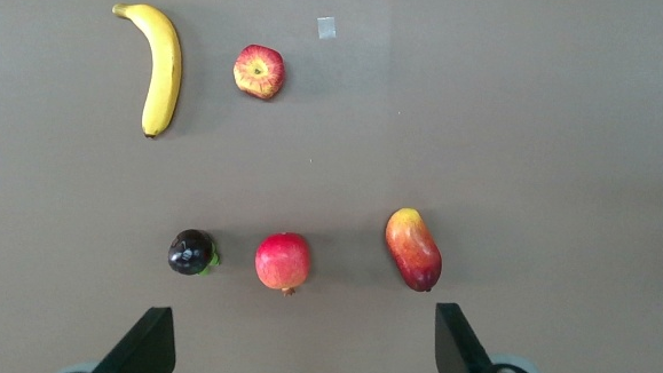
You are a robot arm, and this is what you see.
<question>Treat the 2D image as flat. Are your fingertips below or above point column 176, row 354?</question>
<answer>The fingertips appear above point column 176, row 354 in the 2D image.</answer>
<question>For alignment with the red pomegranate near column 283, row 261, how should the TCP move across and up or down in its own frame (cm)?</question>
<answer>Go 6.1cm left and 12.8cm down.</answer>
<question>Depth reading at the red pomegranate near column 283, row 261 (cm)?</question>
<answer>About 59.8cm from the camera.</answer>
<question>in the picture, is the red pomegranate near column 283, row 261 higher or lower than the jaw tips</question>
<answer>The red pomegranate near column 283, row 261 is higher in the picture.</answer>
